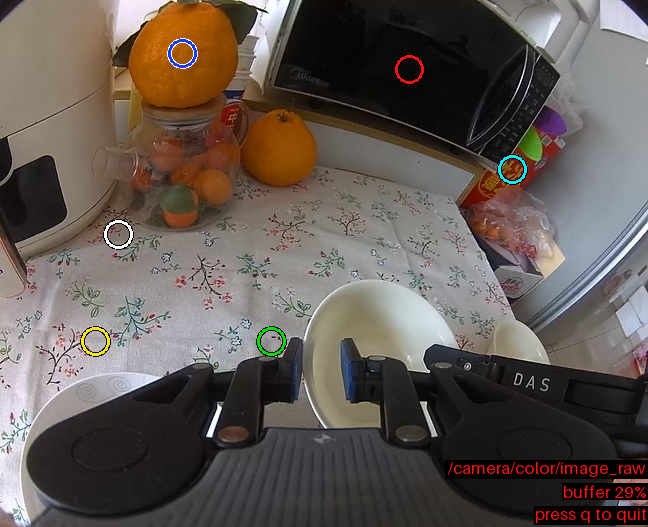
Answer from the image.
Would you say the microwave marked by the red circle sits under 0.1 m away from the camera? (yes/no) No
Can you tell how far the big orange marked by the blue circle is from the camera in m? 0.156
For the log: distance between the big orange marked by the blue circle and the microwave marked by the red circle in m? 0.309
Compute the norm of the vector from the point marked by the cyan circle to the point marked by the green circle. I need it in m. 0.770
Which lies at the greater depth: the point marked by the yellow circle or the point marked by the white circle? point marked by the white circle
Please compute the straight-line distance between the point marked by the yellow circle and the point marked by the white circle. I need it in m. 0.118
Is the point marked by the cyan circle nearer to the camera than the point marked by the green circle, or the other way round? point marked by the green circle
